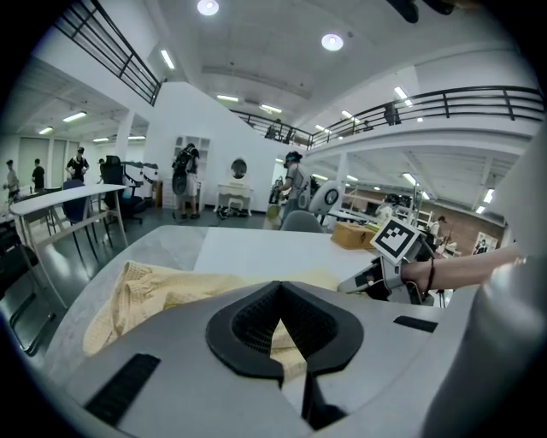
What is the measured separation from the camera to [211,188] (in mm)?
3379

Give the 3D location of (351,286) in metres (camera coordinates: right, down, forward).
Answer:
(0.150, 0.139, 0.225)

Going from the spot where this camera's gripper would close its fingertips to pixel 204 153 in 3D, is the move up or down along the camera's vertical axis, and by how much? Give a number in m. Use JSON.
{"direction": "up", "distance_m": 1.756}

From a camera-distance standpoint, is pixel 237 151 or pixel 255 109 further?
pixel 255 109

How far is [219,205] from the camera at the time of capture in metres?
3.38

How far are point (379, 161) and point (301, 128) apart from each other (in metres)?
5.74

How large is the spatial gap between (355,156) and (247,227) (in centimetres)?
363.6

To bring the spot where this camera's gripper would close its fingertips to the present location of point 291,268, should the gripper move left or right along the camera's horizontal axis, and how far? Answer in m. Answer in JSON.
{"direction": "right", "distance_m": 0.033}

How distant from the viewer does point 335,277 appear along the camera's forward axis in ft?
1.09

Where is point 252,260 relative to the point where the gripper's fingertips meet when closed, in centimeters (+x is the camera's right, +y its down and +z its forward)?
(-8.1, 7.0, 25.0)

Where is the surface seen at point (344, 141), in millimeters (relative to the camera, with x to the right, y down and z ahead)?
(1966, -2272, 3290)

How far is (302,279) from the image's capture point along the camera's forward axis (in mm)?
308

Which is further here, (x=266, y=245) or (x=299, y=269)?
(x=266, y=245)

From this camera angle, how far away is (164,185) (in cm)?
252.4

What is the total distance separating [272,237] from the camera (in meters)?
0.55

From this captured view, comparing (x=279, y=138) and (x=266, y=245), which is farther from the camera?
(x=279, y=138)

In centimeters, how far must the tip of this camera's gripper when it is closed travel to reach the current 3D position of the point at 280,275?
23.1

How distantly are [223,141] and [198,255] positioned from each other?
3.83 meters

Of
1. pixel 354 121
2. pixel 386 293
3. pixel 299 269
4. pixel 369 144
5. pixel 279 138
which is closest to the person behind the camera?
pixel 386 293

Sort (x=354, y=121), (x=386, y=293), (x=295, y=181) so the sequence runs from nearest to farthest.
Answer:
(x=386, y=293) < (x=295, y=181) < (x=354, y=121)

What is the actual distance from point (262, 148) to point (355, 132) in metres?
3.00

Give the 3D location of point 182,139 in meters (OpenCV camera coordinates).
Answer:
(-2.510, -2.079, 2.645)

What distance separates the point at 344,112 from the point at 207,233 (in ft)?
24.61

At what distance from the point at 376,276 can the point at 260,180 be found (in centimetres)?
394.7

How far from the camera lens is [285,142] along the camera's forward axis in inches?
216.68

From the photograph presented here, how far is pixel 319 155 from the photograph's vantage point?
15.176 ft

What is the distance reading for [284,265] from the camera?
368 millimetres
